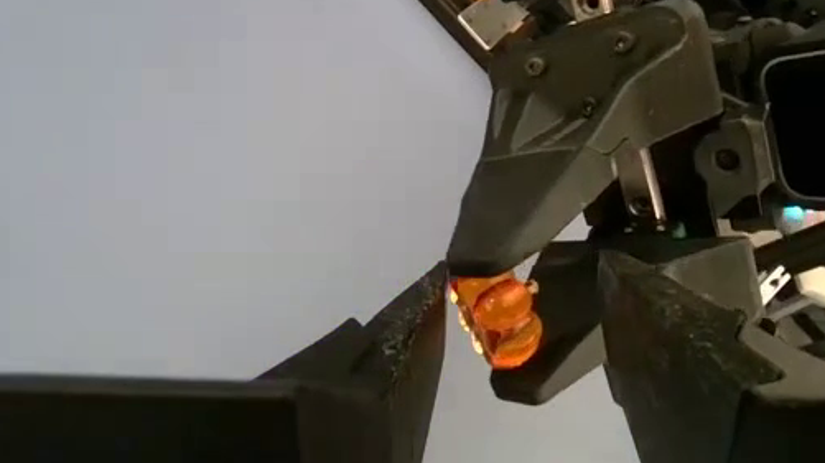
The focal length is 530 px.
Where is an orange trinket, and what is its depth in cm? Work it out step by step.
Pixel: (496, 315)
Opposite edges: (492, 278), (504, 369)
Size in pixels = √((504 - 492)² + (369 - 278)²) = 92 px
Real size ≈ 1.8 cm
Distance = focal length × real size / size in pixels = 530 × 1.8 / 92 = 10.4 cm
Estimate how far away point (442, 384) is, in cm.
36.8
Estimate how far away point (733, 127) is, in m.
0.147
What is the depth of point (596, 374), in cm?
47.2
